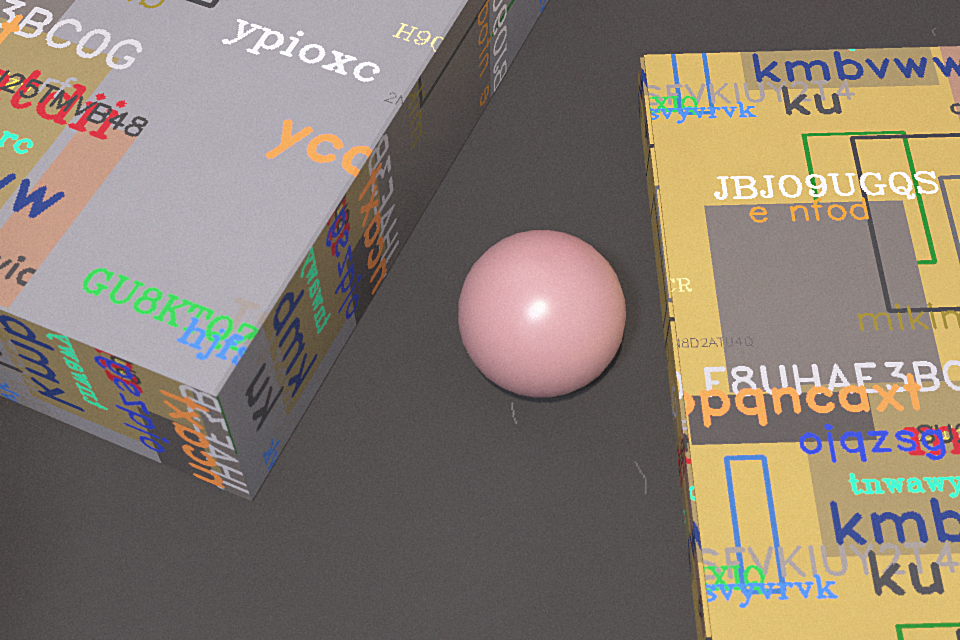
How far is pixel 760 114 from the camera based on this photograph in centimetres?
38.0

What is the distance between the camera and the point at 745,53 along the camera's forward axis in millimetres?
392

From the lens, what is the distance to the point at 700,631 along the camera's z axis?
311mm

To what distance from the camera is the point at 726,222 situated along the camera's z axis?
0.36 m

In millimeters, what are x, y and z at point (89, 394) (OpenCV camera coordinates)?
(-89, 17, 324)

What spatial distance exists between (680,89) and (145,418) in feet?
0.55

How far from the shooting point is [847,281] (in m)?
0.35

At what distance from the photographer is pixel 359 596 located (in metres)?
0.32

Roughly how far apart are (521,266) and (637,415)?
0.05 metres

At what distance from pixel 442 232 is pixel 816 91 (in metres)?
0.11

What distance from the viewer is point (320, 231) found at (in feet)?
1.04

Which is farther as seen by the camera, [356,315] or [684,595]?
[356,315]

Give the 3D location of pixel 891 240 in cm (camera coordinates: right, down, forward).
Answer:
(10.3, -2.0, 35.7)

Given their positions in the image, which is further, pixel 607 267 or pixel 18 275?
pixel 607 267

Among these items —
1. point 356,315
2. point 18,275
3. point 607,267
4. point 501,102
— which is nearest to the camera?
point 18,275

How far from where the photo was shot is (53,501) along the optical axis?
0.34m

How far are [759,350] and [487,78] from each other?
0.11 metres
